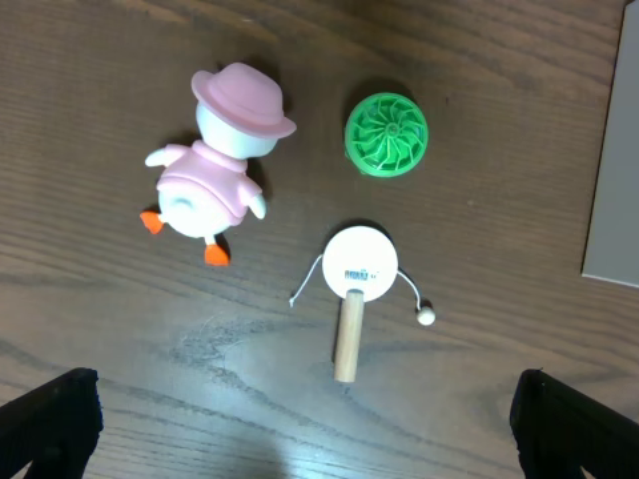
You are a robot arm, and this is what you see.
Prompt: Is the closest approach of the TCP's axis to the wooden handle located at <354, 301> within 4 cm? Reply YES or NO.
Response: NO

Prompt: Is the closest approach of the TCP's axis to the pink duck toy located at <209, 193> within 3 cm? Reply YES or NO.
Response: NO

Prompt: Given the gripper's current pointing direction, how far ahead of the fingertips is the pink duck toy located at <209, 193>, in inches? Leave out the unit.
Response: 6.3

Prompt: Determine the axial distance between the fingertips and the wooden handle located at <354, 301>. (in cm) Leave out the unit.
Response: 16.6

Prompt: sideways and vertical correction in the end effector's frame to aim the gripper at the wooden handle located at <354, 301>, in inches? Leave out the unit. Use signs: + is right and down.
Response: [1.4, 3.5]

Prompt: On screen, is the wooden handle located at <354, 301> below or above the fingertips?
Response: above

